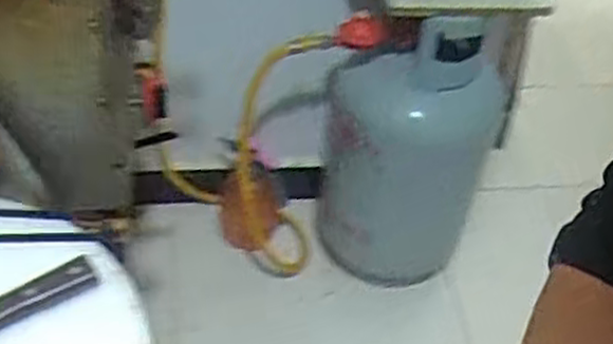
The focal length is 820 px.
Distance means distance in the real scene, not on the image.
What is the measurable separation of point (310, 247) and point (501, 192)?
0.545 m

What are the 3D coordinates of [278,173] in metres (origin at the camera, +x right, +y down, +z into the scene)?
(-0.066, 0.004, 1.945)

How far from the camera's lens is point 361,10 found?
153.2 cm

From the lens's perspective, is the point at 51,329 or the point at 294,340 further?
the point at 294,340

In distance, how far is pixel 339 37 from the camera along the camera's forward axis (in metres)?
1.545

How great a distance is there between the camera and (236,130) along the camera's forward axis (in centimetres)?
208.2

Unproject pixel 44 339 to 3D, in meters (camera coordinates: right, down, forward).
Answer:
(-0.211, 0.135, 0.658)

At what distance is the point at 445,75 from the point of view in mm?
1602

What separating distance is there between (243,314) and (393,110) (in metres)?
0.574

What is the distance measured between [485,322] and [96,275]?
4.937ft

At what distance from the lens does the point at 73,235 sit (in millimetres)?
747

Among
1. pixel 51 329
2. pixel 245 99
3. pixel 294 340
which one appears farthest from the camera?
pixel 245 99

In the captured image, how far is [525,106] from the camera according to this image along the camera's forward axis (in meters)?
2.509

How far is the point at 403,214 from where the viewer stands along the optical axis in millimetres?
1745

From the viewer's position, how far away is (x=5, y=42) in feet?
2.485

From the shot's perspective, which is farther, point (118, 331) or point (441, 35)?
point (441, 35)

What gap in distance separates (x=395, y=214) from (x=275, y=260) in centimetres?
38.2

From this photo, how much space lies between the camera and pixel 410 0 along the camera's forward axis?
1.511 meters

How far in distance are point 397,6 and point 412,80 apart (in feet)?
0.471

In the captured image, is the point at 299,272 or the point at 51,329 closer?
the point at 51,329

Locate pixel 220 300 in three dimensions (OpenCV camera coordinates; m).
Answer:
(-0.189, 0.282, 1.800)

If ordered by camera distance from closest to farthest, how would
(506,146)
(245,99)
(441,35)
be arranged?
1. (441,35)
2. (245,99)
3. (506,146)

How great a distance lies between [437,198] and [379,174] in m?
0.185
